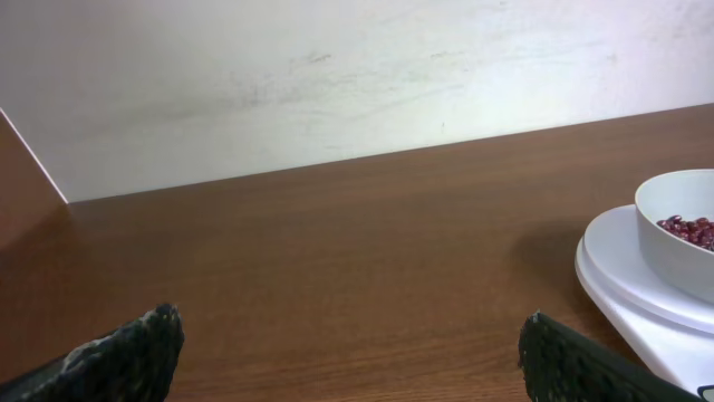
the bowl at <675, 193> offset from gripper (L/R): 255 millimeters right
the scale at <661, 317> offset from gripper (L/R): 205 millimeters right
the scale at <661, 317> z-depth: 242 millimeters
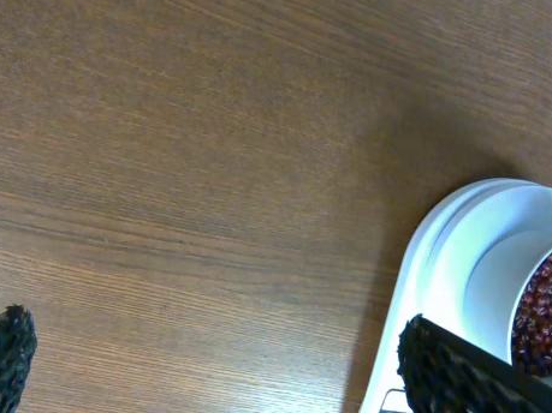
the scale at <497, 208> offset from gripper (L/R): 178 millimeters right
the bowl at <508, 264> offset from gripper (L/R): 167 millimeters right
the scale at <497, 208> z-depth: 253 millimeters
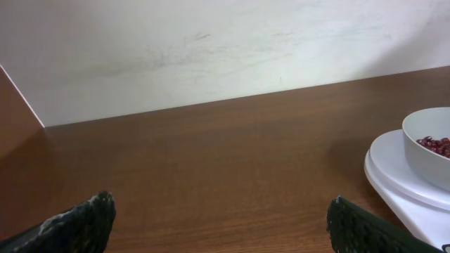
the scale at <418, 200> offset from gripper (L/R): 205 millimeters right
the bowl at <427, 122> offset from gripper (L/R): 255 millimeters right
the scale at <418, 200> z-depth: 240 millimeters
